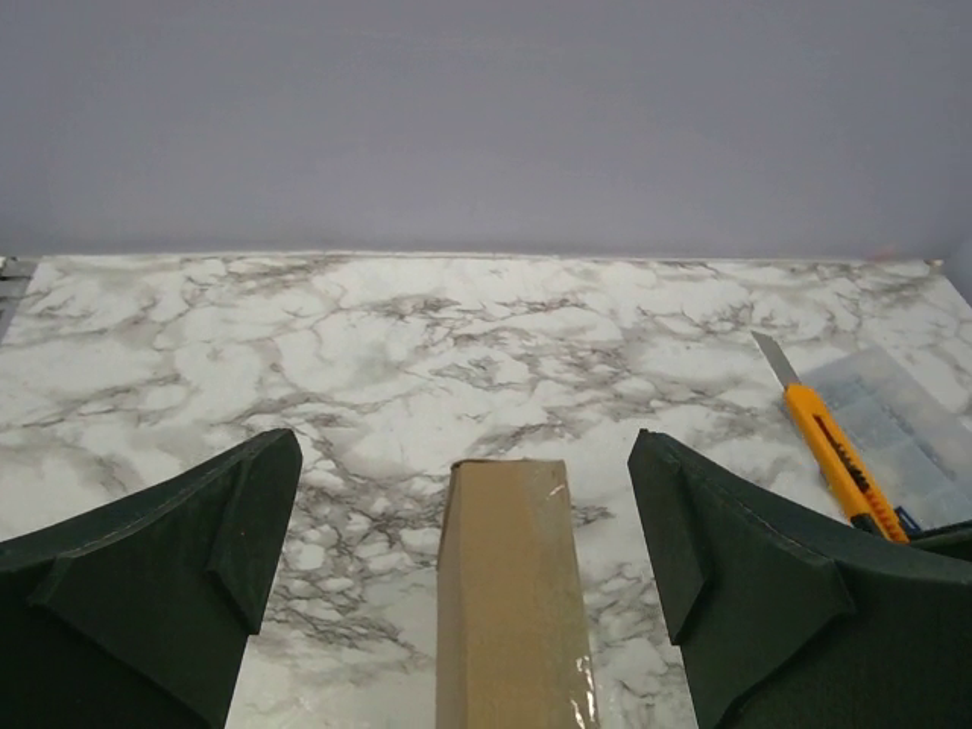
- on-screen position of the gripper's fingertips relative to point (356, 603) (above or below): above
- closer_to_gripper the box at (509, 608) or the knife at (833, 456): box
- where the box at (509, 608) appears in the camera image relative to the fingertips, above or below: below
